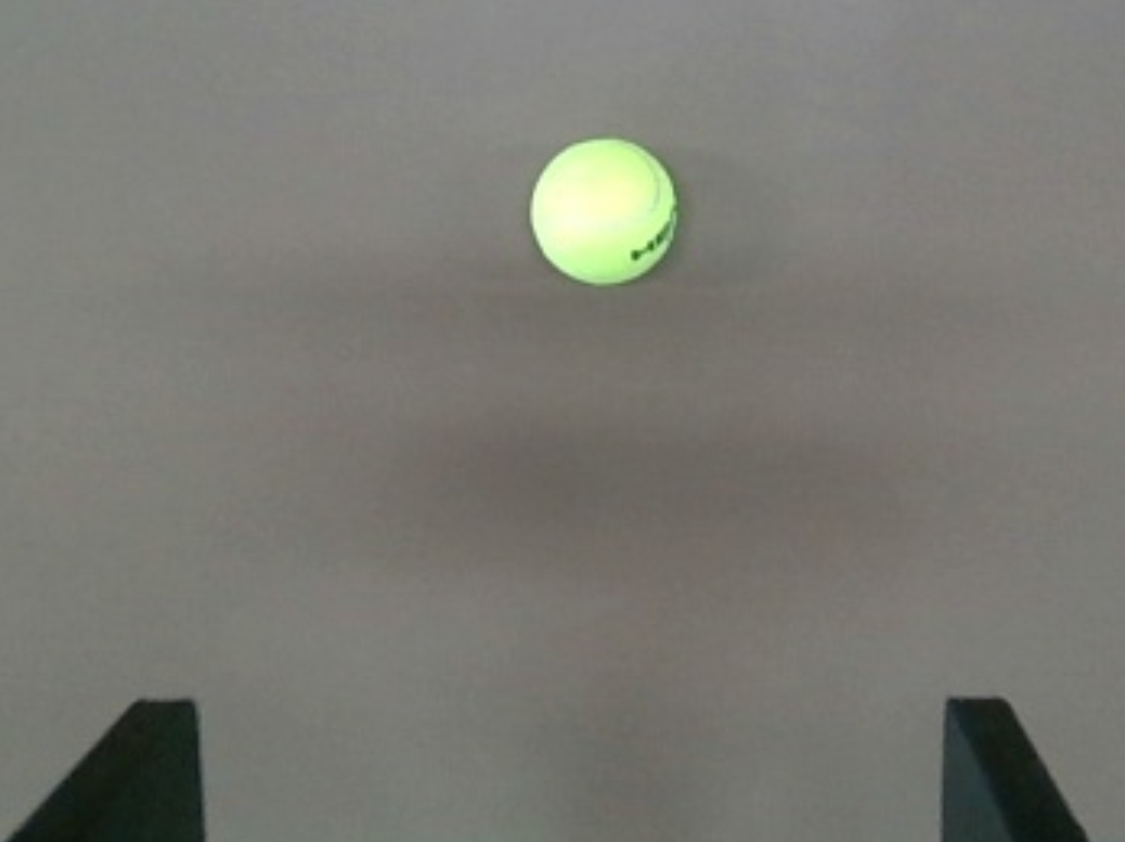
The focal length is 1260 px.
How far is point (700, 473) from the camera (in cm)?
63.6
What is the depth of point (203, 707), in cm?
67.1
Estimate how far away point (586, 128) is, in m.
0.600
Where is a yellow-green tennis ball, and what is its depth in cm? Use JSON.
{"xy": [606, 193], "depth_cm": 54.8}
